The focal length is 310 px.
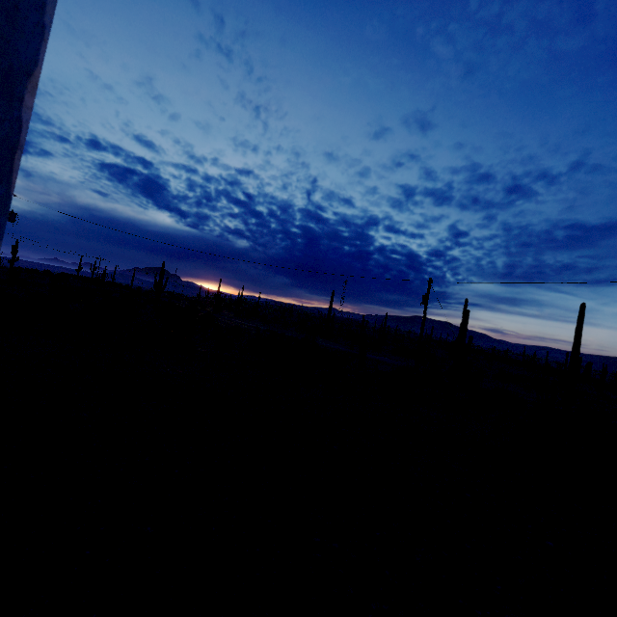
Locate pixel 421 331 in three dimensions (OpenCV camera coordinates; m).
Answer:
(8.61, 1.72, 23.45)

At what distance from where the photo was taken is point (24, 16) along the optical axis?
546 mm

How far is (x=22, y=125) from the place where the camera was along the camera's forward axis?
58 cm

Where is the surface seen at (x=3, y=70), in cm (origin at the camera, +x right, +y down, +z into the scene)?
(-52, -41, 53)

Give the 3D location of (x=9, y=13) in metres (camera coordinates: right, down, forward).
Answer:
(-0.50, -0.50, 0.52)

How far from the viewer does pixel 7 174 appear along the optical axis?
57 cm

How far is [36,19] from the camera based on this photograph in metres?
0.57

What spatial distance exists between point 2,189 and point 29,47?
0.87 ft

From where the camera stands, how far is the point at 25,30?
55 centimetres

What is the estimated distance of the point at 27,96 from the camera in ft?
1.91

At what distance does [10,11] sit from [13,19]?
0.01 metres

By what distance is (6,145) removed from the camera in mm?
559

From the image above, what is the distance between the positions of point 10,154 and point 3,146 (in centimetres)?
2

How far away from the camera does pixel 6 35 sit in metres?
0.52

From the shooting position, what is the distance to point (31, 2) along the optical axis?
55 cm
